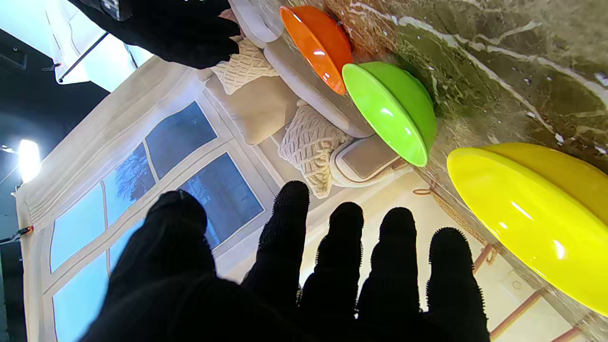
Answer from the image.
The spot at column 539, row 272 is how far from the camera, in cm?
approx. 21.7 cm

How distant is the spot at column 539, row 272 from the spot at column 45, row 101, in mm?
approx. 3364 mm

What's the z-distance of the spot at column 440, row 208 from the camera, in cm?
approx. 55.5 cm

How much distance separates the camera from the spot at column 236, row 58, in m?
approx. 0.858 m

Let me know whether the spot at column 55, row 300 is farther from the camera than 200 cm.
nope

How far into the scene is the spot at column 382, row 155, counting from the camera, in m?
approx. 0.609 m

